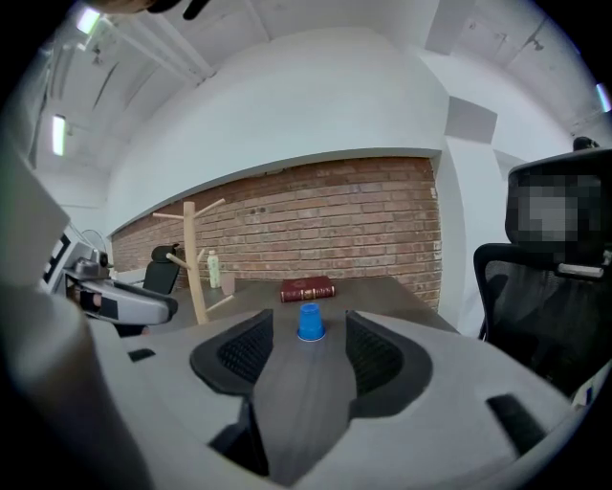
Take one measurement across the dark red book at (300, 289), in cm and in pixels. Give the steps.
Physical size ~ 21.8 cm
Edges: (280, 291), (334, 286)
Size in pixels = sqrt((334 - 280)**2 + (291 - 286)**2) = 54 px
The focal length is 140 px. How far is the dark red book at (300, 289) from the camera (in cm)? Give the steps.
Depth = focal length * physical size / size in pixels = 140 * 21.8 / 54 = 56.5 cm
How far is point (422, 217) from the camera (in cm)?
68.4
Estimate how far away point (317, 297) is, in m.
0.556
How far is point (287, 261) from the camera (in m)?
0.851
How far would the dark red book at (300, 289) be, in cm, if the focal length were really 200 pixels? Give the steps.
Depth = focal length * physical size / size in pixels = 200 * 21.8 / 54 = 80.7 cm
